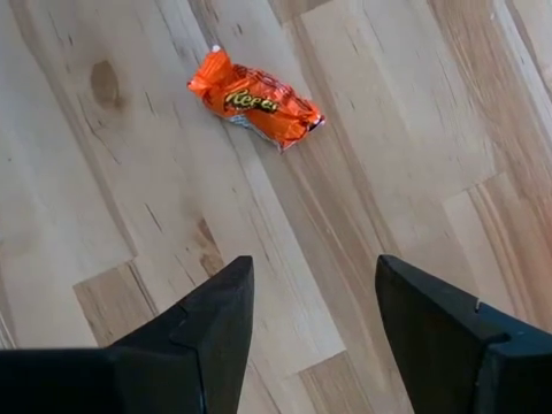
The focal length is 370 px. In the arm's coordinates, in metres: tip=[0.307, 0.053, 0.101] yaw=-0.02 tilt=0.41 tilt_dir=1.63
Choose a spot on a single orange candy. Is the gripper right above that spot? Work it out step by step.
Single orange candy: pixel (254, 109)
Where the gripper would land: (310, 247)
Error right in the image ≈ -0.031 m
Error up in the image ≈ 0.075 m
Image right, in the arm's axes = (cos(yaw), sin(yaw)) = (cos(-0.02), sin(-0.02)) = (1.000, -0.020)
Image up, in the arm's axes = (-sin(yaw), cos(yaw)) = (0.020, 1.000)
Move = error right × image right + error up × image up = -0.031 × (1.000, -0.020) + 0.075 × (0.020, 1.000) = (-0.029, 0.076) m
Target = tip + move = (0.307, 0.053) + (-0.029, 0.076) = (0.278, 0.129) m
Length of the move = √((-0.029)² + 0.076²) = 0.081 m
Lined up (within 0.02 m)? 0.081 ≥ 0.02, so no
